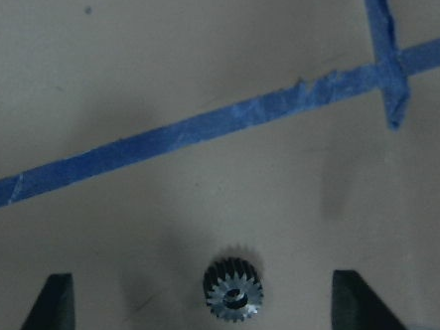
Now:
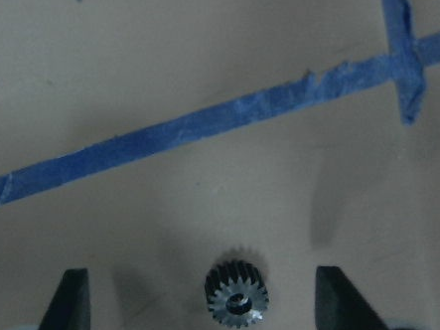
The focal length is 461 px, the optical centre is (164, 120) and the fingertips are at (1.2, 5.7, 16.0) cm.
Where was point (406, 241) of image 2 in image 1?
[394, 240]
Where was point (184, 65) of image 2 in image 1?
[184, 73]
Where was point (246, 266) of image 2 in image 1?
[243, 263]
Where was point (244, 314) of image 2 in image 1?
[241, 309]
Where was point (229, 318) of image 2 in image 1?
[226, 312]
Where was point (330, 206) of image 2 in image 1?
[322, 206]
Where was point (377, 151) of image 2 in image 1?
[366, 154]
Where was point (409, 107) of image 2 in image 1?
[394, 114]
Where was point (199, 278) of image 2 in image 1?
[198, 275]
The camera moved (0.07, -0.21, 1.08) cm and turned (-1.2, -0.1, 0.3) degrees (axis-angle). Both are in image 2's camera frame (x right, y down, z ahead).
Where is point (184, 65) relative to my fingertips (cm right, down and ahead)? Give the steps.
In image 1: (184, 73)
Lens distortion: small
Without the rotation = (184, 73) rotated by (1.2, 0.1, -0.3) degrees = (185, 63)
Shift in y = 63 - 65 = -2 px, too small to triangulate
Estimated depth: about 14.7 cm
Right of the camera = (x - centre x) * depth / focal length = (184 - 164) * 14.7 / 461 = 0.6 cm
Down from the camera = (y - centre y) * depth / focal length = (65 - 120) * 14.7 / 461 = -1.8 cm
From the fingertips = (right, down, depth) - fingertips = (0.6, -1.8, 14.7) - (1.2, 5.7, 16.0) = (-0.6, -7.5, -1.3) cm
Would the fingertips close on that exact spot? no
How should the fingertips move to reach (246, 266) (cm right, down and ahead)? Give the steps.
In image 1: (243, 263)
Lens distortion: small
Without the rotation = (243, 263) rotated by (1.2, 0.1, -0.3) degrees = (244, 252)
Shift in y = 252 - 266 = -14 px
Pixels from centre = 252 - 120 = 132 px
Depth = (focal length * move down - pixels from centre * move ahead) / shift = (461 * (-0.21) - 132 * 1.08) / (-14) = (-96.81 - 142.56) / (-14) = -239.37 / (-14) = 17.1 cm
Right of the camera = (x - centre x) * depth / focal length = (246 - 164) * 17.1 / 461 = 3.0 cm
Down from the camera = (y - centre y) * depth / focal length = (266 - 120) * 17.1 / 461 = 5.4 cm
From the fingertips = (right, down, depth) - fingertips = (3.0, 5.4, 17.1) - (1.2, 5.7, 16.0) = (1.8, -0.3, 1.1) cm
Would the fingertips close on that exact spot? maybe
